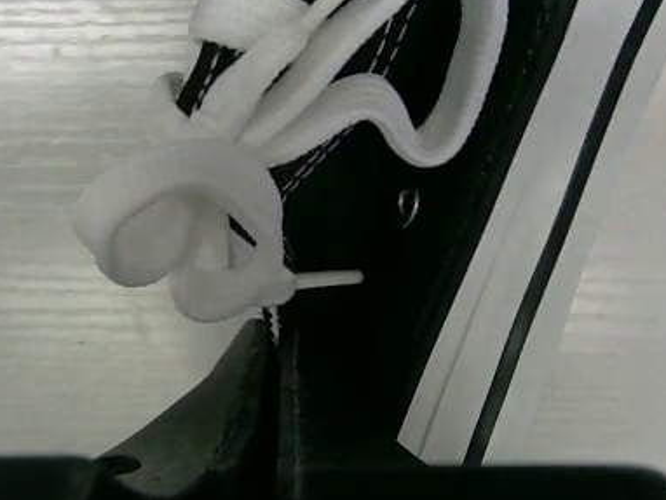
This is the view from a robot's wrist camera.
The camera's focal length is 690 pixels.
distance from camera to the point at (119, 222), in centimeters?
10.1 centimeters
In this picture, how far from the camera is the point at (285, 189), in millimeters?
125 millimeters
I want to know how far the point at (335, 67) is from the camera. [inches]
4.3 inches
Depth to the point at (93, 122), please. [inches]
6.7 inches
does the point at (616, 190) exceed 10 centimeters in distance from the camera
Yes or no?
yes
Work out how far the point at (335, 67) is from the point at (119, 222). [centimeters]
4.2 centimeters
